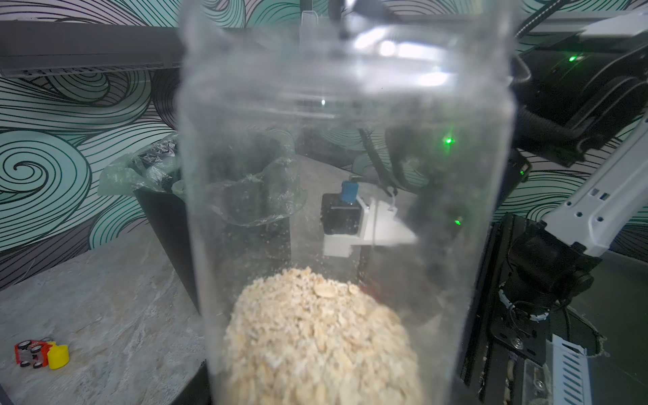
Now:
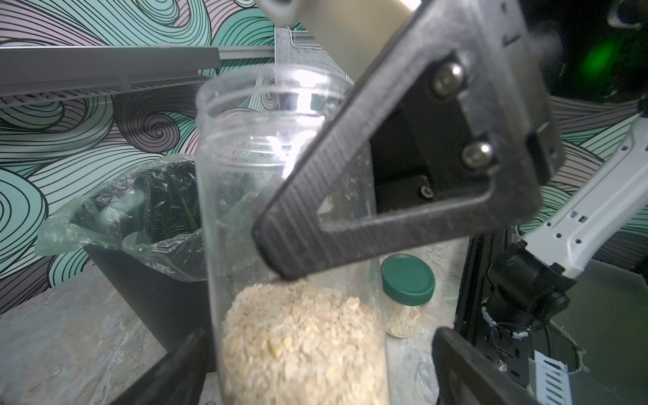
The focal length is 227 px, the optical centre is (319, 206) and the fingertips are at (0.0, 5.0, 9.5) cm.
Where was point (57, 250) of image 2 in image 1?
[117, 190]
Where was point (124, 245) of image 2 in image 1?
[173, 189]
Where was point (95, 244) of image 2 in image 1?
[148, 188]
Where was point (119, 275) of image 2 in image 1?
[164, 220]
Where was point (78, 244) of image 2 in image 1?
[135, 185]
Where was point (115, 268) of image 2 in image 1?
[162, 214]
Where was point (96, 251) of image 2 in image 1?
[147, 194]
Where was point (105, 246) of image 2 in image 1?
[156, 190]
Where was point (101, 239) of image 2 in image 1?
[152, 184]
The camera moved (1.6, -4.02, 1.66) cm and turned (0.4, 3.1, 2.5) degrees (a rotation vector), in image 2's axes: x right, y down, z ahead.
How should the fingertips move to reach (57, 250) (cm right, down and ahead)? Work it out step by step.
Match in image 1: (117, 190)
Lens distortion: small, but non-square pixels can throw off triangulation
Estimated depth ≈ 19.8 cm
Right of the camera ≈ -22.9 cm
Down from the camera ≈ 3.6 cm
Offset = (right, down, depth) − fingertips = (-22.9, 3.6, 19.8) − (0.0, 5.0, 9.5) = (-22.9, -1.4, 10.3) cm
Would closing now pinch that exact spot? no
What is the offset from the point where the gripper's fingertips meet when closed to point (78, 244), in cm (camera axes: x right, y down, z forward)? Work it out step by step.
Match in image 1: (135, 185)
Lens distortion: small, but non-square pixels can throw off triangulation
Estimated depth ≈ 19.9 cm
Right of the camera ≈ -21.2 cm
Down from the camera ≈ 3.1 cm
Offset = (right, down, depth) − fingertips = (-21.2, 3.1, 19.9) − (0.0, 5.0, 9.5) = (-21.2, -1.9, 10.4) cm
Would closing now pinch that exact spot? no
